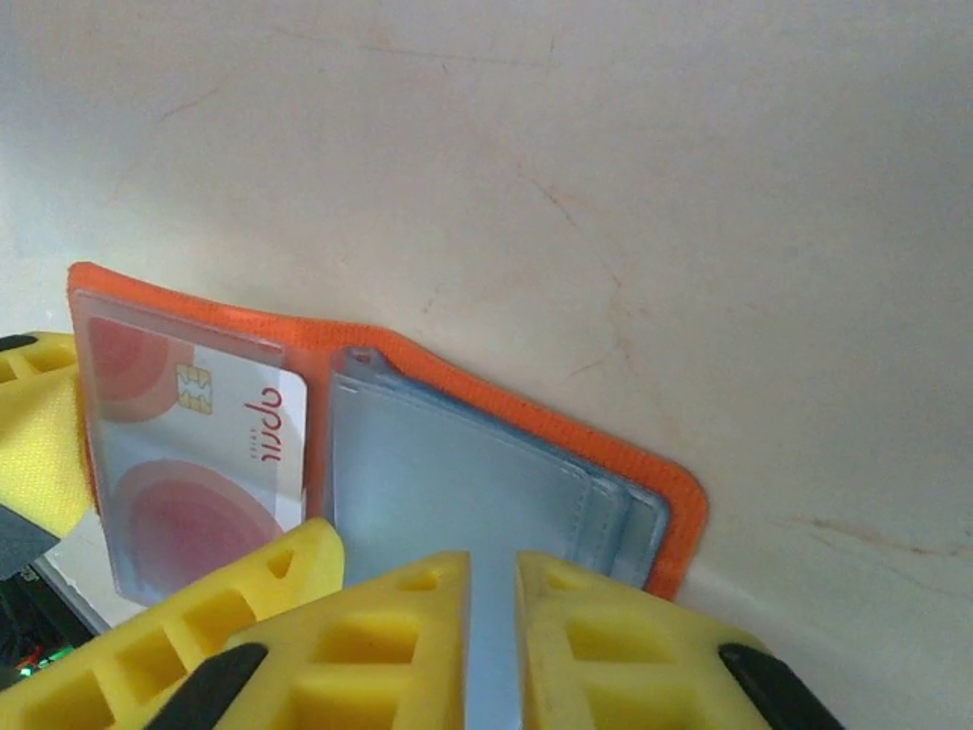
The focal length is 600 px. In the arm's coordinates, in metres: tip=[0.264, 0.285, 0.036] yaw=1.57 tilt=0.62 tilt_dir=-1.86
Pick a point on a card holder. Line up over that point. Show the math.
Card holder: pixel (502, 408)
Going straight down, the gripper lands at: (548, 526)
Gap right in the picture ≈ -0.013 m
Gap up in the picture ≈ 0.019 m
Picture right, in the arm's axes = (cos(yaw), sin(yaw)) = (cos(1.57), sin(1.57)) = (0.001, 1.000)
Picture up, in the arm's axes = (-sin(yaw), cos(yaw)) = (-1.000, 0.001)
Move = gap right × picture right + gap up × picture up = -0.013 × (0.001, 1.000) + 0.019 × (-1.000, 0.001) = (-0.019, -0.013) m
Goal = tip + move = (0.264, 0.285) + (-0.019, -0.013) = (0.245, 0.272) m
Distance to move = √((-0.019)² + (-0.013)²) = 0.023 m
Lined up before the move (within 0.02 m)? 0.023 ≥ 0.02, so no
